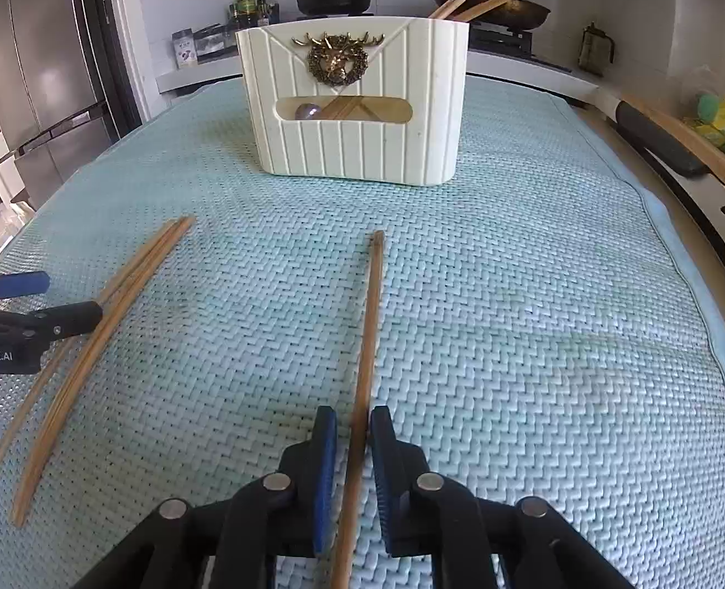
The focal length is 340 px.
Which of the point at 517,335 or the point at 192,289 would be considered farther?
the point at 192,289

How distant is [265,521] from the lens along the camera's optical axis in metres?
0.059

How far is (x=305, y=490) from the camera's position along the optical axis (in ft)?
0.241

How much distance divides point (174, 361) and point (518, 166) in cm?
29.7

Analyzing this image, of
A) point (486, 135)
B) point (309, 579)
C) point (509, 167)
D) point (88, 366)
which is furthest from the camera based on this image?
point (486, 135)

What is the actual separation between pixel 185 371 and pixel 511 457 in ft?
0.469

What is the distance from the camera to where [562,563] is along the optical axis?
0.045m

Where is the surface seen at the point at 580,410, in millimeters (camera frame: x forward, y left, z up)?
(120, -96, -48)

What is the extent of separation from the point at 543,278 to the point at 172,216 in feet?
0.854

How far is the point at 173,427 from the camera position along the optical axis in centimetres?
11.8

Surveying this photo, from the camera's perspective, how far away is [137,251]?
20.4 centimetres

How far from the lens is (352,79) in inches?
7.21

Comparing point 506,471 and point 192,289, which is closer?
point 506,471

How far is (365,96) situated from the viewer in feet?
0.637

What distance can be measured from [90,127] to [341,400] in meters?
1.101

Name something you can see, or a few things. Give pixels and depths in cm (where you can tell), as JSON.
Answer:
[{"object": "pan", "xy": [527, 14]}, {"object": "cream ribbed utensil holder", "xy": [356, 131], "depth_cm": 21.3}, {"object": "long board", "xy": [712, 157]}, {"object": "single chopstick", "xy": [365, 342], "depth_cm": 14.3}, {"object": "fridge", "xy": [42, 82]}]

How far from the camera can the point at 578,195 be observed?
0.242 metres

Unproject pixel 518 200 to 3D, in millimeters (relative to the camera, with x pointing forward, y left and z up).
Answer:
(231, -117, 73)
